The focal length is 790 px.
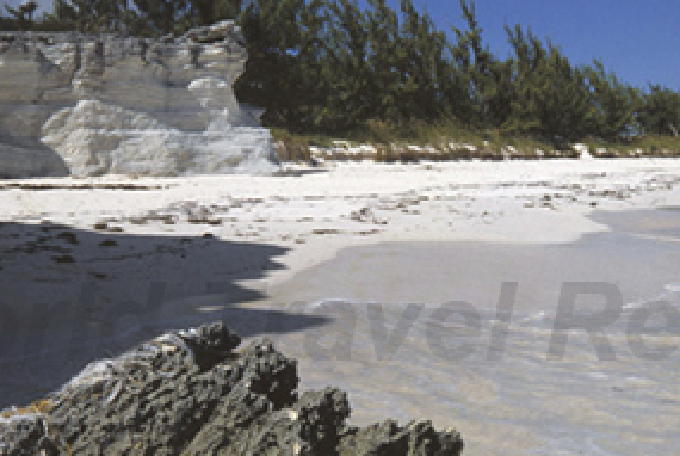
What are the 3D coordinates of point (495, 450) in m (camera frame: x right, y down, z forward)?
(0.62, 0.88, 3.04)

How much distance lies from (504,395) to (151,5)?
2340 cm

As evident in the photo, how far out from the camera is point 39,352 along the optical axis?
427cm

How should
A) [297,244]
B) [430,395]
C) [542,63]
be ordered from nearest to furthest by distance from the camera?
[430,395]
[297,244]
[542,63]

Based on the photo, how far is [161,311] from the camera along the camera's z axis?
5122 mm

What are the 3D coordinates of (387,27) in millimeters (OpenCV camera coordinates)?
(2015, -7972, 33186)

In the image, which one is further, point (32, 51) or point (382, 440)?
point (32, 51)

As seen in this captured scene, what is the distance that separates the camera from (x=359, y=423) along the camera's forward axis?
10.7ft

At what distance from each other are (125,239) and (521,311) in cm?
407

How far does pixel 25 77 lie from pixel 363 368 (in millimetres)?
14345

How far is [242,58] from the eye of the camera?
17942 mm

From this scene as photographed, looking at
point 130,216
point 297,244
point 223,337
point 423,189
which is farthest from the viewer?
point 423,189

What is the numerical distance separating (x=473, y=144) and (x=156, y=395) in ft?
94.8

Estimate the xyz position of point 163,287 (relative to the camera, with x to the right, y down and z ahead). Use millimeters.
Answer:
(-1237, 435, 5777)

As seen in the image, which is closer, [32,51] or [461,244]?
[461,244]

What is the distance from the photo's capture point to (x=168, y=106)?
17665mm

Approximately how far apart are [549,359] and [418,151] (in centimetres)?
2156

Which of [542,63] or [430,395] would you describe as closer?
[430,395]

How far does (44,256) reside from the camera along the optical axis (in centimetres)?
671

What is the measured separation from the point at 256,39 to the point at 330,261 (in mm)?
17855

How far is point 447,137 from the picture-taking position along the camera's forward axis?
3023 centimetres

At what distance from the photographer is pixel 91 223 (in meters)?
9.07

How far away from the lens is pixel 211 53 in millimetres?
17791
